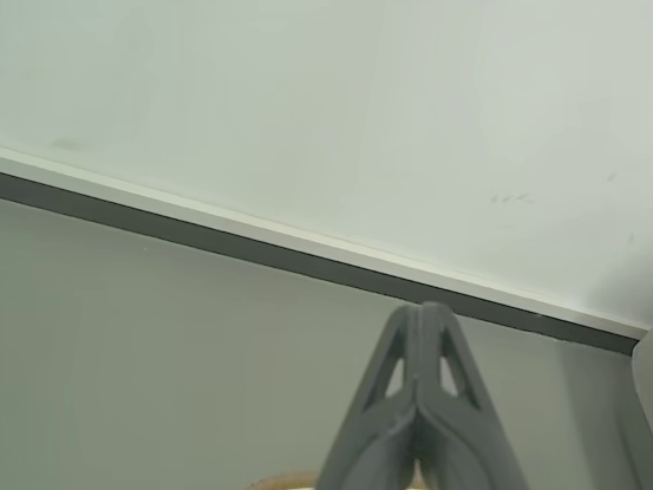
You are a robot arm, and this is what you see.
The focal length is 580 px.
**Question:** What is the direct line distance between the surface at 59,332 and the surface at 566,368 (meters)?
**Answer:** Approx. 0.642 meters.

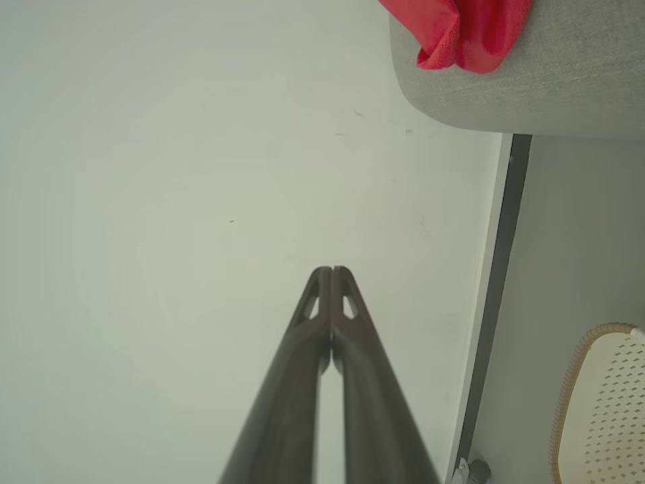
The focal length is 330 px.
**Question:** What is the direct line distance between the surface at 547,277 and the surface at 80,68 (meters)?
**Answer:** Approx. 0.877 meters.

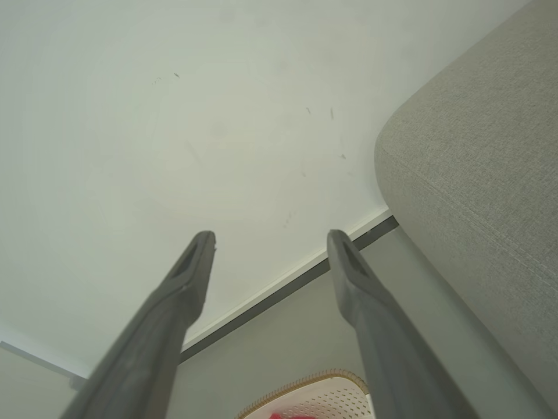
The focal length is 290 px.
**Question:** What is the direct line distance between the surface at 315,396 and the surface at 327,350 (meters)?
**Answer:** Approx. 0.167 meters.

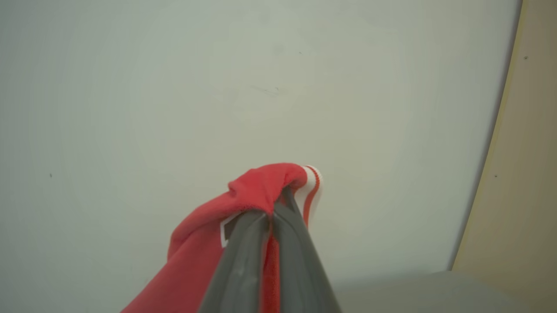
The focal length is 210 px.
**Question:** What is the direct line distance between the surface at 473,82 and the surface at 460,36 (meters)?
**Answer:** Approx. 0.144 meters.

